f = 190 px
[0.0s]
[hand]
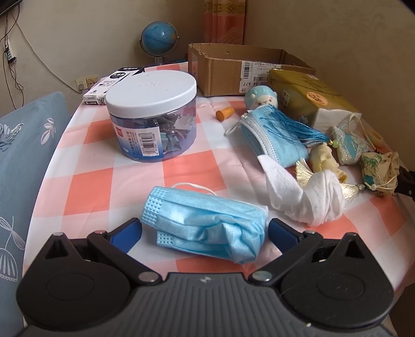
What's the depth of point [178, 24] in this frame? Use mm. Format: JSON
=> {"estimate_mm": 926}
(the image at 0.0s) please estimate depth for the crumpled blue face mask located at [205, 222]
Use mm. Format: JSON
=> {"estimate_mm": 122}
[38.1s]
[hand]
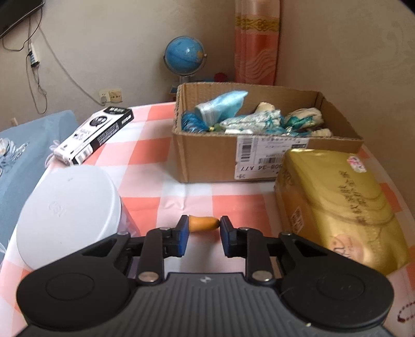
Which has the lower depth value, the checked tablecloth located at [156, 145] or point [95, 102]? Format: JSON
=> {"estimate": "checked tablecloth located at [156, 145]"}
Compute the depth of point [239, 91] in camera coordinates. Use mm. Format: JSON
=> {"estimate_mm": 207}
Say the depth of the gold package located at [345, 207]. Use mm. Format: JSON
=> {"estimate_mm": 114}
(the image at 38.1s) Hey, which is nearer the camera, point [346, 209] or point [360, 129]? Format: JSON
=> {"estimate": "point [346, 209]"}
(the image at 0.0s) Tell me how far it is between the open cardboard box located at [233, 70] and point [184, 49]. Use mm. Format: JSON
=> {"estimate_mm": 1040}
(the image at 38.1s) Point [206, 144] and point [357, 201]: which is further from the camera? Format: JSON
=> {"estimate": "point [206, 144]"}
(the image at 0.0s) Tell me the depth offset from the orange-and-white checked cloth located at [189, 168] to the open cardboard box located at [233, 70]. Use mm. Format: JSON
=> {"estimate_mm": 73}
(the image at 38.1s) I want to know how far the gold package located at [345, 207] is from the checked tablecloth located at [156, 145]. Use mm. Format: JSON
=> {"estimate_mm": 247}
